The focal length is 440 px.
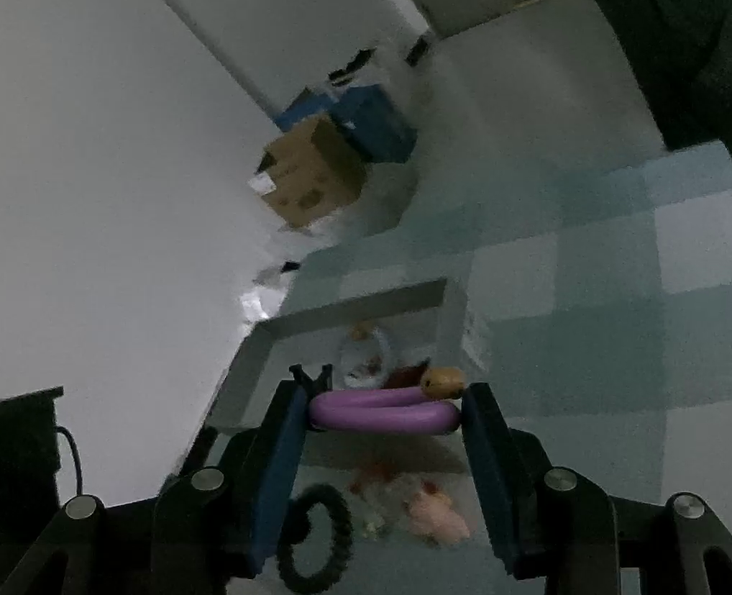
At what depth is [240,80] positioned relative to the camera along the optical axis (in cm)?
131.0

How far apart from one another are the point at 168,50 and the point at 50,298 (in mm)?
790

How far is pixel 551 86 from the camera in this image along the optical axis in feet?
4.097

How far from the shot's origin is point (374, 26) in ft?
6.346

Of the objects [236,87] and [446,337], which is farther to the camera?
[236,87]

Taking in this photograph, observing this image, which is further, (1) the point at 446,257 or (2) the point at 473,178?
(2) the point at 473,178

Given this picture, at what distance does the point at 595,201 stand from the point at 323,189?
981 millimetres

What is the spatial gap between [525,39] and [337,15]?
86.3 centimetres

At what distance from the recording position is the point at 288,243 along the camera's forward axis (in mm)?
1290

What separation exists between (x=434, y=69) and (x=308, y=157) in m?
1.243

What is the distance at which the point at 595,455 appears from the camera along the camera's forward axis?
7.30 inches

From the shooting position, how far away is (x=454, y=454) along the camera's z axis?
8.20 inches

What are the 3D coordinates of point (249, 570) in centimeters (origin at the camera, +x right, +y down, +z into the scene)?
(-2.1, 4.8, 6.5)

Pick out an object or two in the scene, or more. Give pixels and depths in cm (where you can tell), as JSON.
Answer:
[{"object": "purple bracelet", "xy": [383, 414]}, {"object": "grey box", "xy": [259, 355], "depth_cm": 34.3}, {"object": "black coil bracelet", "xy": [318, 542]}, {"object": "checked counter", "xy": [648, 340], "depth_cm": 20.2}]

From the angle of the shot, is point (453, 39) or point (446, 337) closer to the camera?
point (446, 337)

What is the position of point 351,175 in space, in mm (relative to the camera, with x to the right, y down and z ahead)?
(-43, -344, 1217)

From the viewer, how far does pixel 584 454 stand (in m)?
0.189

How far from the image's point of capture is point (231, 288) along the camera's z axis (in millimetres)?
1217
